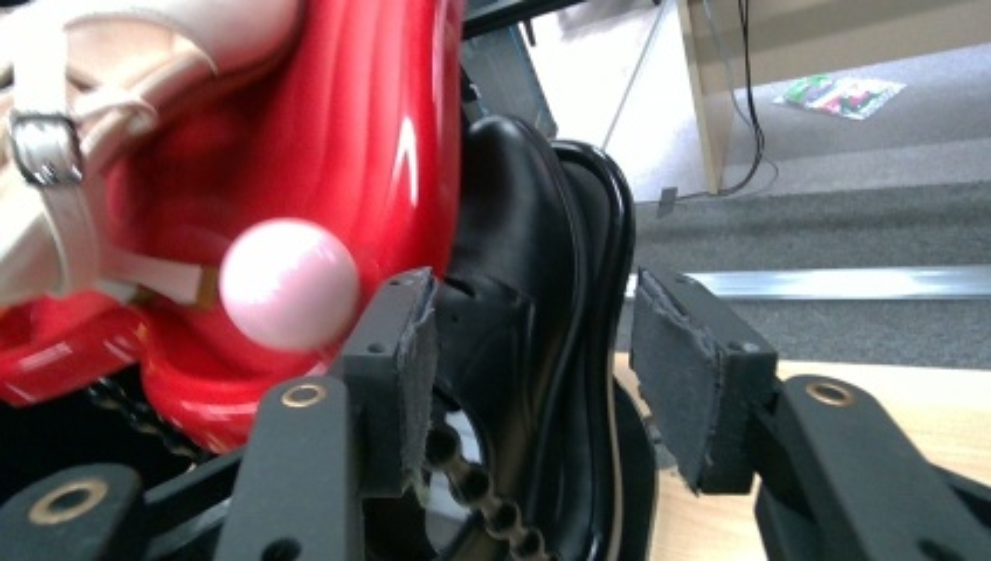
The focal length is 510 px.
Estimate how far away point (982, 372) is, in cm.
35.2
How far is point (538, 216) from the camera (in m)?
0.293
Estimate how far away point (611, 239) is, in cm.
30.3
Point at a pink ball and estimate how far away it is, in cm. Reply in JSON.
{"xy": [290, 288], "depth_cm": 13.6}
